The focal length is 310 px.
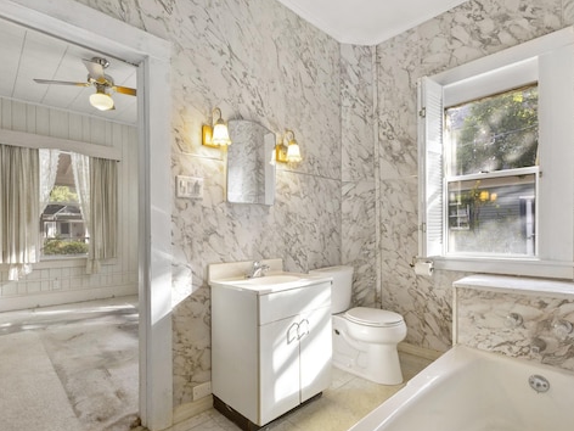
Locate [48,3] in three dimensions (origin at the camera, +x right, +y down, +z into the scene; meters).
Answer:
(-1.10, -0.97, 1.45)

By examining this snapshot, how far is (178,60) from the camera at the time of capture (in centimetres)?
190

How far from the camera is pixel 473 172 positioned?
253 cm

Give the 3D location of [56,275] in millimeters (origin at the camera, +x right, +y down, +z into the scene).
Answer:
(-3344, 884, 4383)

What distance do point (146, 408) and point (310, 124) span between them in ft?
7.82

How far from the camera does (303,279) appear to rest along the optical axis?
6.71 feet

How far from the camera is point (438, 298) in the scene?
2.53 meters

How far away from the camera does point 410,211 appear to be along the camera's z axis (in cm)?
270

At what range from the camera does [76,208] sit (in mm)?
4740

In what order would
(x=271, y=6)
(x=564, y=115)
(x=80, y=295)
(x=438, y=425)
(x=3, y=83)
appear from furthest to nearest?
(x=80, y=295) → (x=3, y=83) → (x=271, y=6) → (x=564, y=115) → (x=438, y=425)

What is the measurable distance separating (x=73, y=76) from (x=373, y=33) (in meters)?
3.26

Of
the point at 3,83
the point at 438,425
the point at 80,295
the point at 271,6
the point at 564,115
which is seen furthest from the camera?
the point at 80,295

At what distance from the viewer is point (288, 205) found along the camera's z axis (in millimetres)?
2537

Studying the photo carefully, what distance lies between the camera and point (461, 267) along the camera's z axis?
95.2 inches

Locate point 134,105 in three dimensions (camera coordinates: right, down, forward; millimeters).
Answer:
(-2158, -1538, 4403)

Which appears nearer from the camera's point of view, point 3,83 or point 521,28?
point 521,28

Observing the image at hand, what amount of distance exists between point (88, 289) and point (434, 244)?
190 inches

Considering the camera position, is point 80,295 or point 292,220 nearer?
point 292,220

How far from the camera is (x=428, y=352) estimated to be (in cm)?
254

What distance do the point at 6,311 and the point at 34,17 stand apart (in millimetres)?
4188

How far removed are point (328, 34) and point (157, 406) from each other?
3.21 meters

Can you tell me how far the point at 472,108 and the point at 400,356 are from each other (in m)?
2.13

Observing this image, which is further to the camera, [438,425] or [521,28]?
[521,28]
